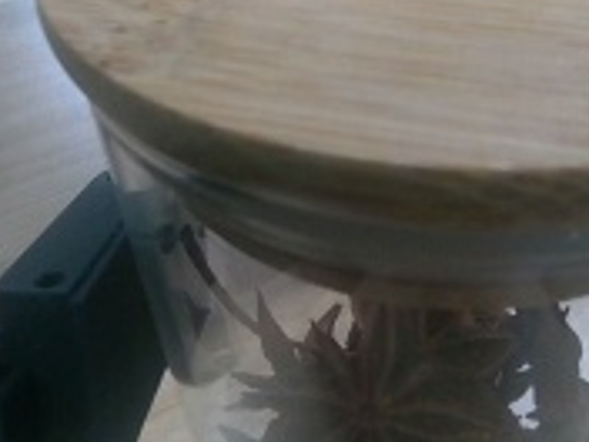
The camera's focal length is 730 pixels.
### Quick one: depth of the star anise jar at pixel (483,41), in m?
0.055

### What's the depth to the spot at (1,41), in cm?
27.0

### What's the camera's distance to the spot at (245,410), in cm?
7.5

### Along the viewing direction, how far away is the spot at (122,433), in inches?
3.4

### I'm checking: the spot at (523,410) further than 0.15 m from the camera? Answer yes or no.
No.

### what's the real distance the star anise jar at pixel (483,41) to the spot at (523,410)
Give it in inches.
1.3

